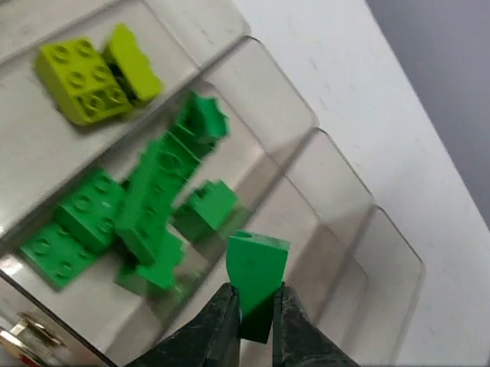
Compared with the small green lego @ x=256, y=257, is the green brick @ x=87, y=213 on the right or the left in the picture? Return JSON.
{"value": "left"}

Horizontally, relative to the small green lego @ x=256, y=257, is the yellow-green lego @ x=73, y=71 left or right in the picture? Return JSON.
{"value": "left"}

With respect to the camera, is the small green lego @ x=256, y=257 moved farther or closer when it's brought to the green brick @ x=87, y=213? Return JSON.
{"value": "farther"}

Down or up: in the picture, where is the yellow-green lego @ x=73, y=71 compared with the small green lego @ x=256, y=257? Return JSON.
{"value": "up"}

